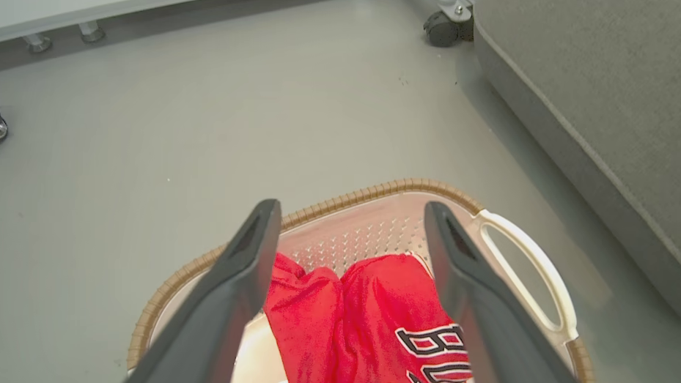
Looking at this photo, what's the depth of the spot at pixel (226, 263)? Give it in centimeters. about 8.3 centimeters
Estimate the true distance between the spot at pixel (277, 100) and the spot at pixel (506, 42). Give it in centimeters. about 33.7 centimeters
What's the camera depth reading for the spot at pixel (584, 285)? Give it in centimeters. about 43.9 centimeters
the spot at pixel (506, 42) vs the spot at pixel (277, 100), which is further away the spot at pixel (277, 100)
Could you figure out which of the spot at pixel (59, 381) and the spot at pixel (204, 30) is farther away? the spot at pixel (204, 30)
